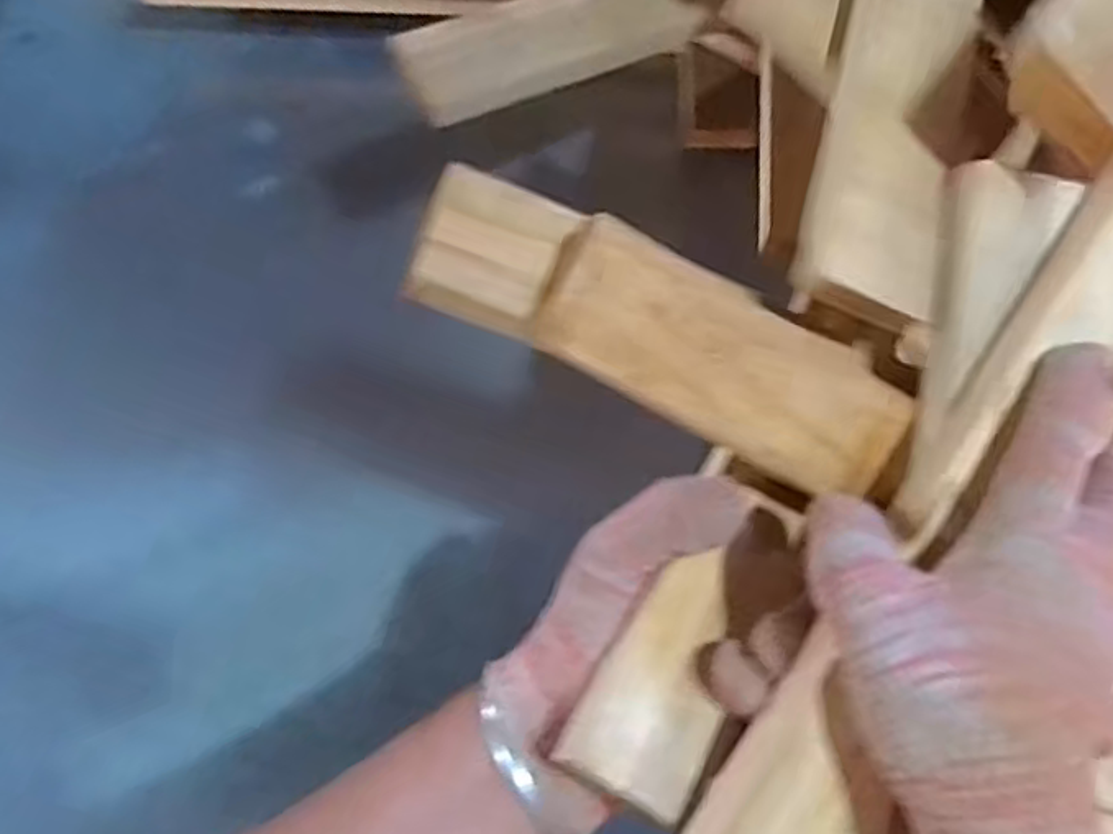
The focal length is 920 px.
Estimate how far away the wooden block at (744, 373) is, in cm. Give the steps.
Edges: (556, 269), (893, 454)
Actual size ≈ 13.8 cm
Size in the image = √((893 - 556)² + (454 - 269)²) = 384 px
Distance = focal length · actual size / size in the image = 920 · 13.8 / 384 = 33.1 cm
